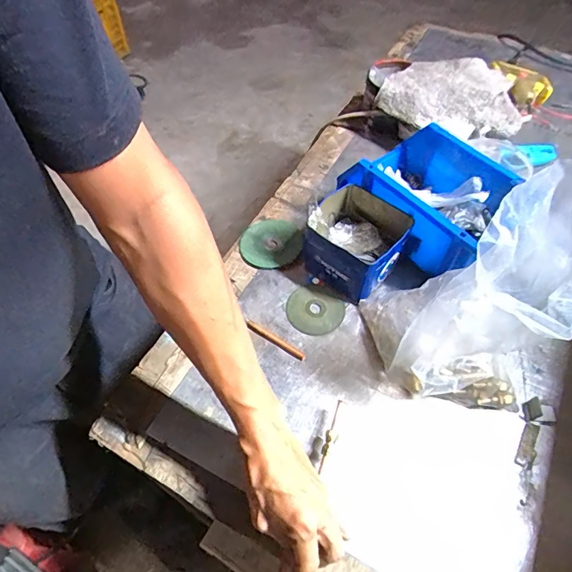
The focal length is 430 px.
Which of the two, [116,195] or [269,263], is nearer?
[116,195]

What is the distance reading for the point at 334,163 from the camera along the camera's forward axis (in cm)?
75.3

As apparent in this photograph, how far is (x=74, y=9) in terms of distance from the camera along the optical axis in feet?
0.72

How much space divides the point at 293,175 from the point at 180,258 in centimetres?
46.8

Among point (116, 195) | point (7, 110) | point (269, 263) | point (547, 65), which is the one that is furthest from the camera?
point (547, 65)

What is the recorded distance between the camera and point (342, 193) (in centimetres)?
62.4

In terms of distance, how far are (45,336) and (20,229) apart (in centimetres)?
14.2

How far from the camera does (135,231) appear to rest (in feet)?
1.01

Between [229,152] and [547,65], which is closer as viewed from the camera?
[547,65]

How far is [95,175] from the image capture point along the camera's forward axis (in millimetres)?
267

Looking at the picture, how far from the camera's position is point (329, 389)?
521mm

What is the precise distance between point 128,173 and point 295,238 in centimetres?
39.5

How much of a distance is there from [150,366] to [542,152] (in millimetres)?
741

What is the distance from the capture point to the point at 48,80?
0.726ft

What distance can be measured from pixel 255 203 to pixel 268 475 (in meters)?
1.50

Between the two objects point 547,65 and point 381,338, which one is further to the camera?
point 547,65

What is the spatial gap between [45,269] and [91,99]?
138 mm

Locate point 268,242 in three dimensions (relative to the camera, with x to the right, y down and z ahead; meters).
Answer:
(-0.027, -0.067, 0.652)

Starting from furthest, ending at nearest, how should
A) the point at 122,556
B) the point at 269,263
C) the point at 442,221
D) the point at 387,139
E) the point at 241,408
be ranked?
1. the point at 122,556
2. the point at 387,139
3. the point at 269,263
4. the point at 442,221
5. the point at 241,408

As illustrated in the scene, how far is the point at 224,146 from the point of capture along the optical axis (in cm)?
191.1

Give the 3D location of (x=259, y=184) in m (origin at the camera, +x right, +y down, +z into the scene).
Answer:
(-0.111, -0.428, 1.803)

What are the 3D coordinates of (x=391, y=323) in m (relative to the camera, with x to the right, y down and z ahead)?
(0.133, 0.047, 0.533)

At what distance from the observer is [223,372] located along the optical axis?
0.36 metres
